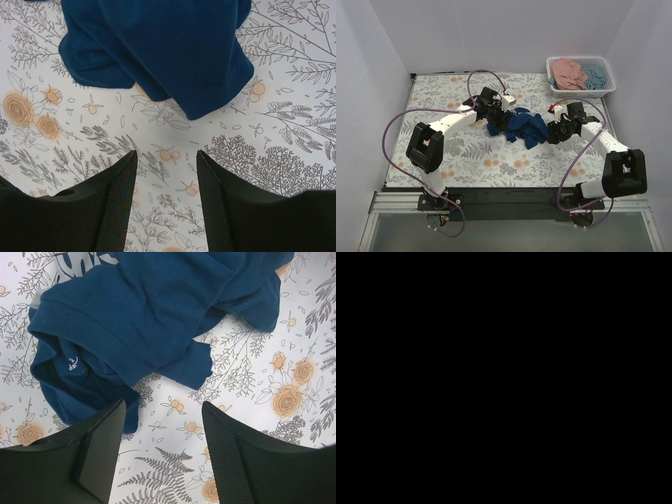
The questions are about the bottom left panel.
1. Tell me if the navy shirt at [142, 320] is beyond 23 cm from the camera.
no
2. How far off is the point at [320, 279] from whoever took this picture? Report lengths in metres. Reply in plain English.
The distance between the lens and the point at [320, 279] is 0.24 m.
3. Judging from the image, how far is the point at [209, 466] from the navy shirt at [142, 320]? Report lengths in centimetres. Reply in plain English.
The navy shirt at [142, 320] lies at a distance from the point at [209, 466] of about 20 cm.
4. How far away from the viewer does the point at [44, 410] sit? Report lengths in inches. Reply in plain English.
From where the picture was taken, the point at [44, 410] is about 9 in away.
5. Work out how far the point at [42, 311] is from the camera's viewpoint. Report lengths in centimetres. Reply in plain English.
The z-distance from the camera to the point at [42, 311] is 13 cm.
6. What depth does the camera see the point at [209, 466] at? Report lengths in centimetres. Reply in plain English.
The depth of the point at [209, 466] is 26 cm.
